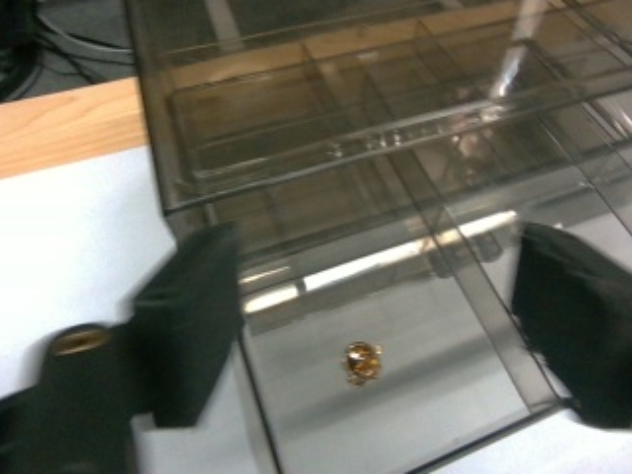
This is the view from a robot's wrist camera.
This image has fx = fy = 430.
**Question:** the camera and the spot at (192, 417) less than 0.05 m apart? True or false?
**Answer:** False

**Question:** In the actual world, the spot at (192, 417) is how far from the spot at (178, 153)? Measure in meters. Just the number.
**Answer:** 0.083

**Question:** If you measured straight from the spot at (72, 196) to the spot at (105, 301) with a ruler, what would you get? Measure in meters. Just the number.
**Answer:** 0.075

